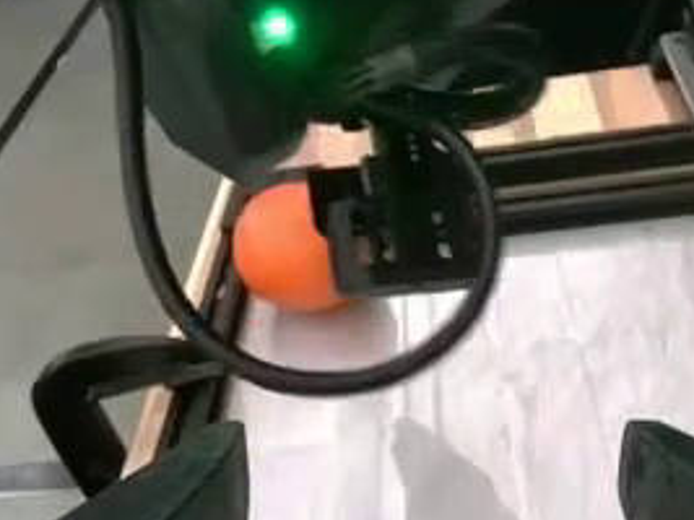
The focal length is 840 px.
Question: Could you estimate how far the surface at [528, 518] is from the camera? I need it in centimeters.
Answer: 35

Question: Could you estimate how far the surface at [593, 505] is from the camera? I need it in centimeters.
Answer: 34

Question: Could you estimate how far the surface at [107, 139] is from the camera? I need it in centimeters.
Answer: 266

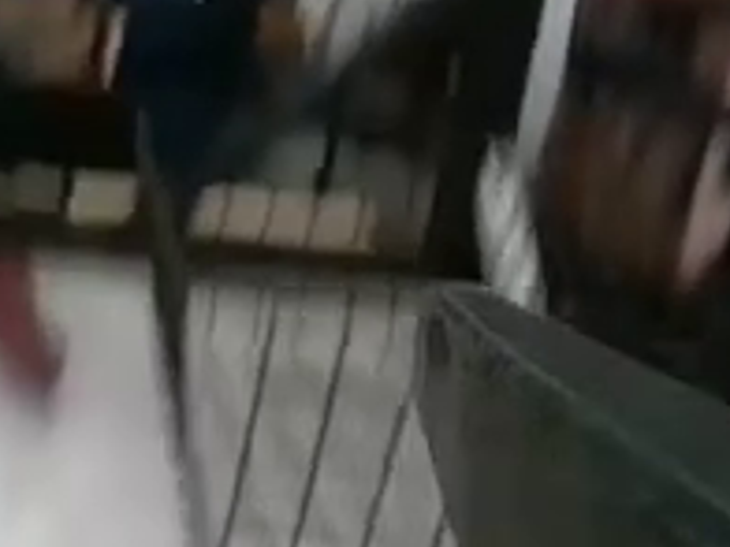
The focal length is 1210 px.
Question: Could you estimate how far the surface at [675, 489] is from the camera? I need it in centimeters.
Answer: 8

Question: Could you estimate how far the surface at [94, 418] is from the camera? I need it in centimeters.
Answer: 58

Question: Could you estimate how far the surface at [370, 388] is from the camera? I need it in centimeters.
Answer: 69

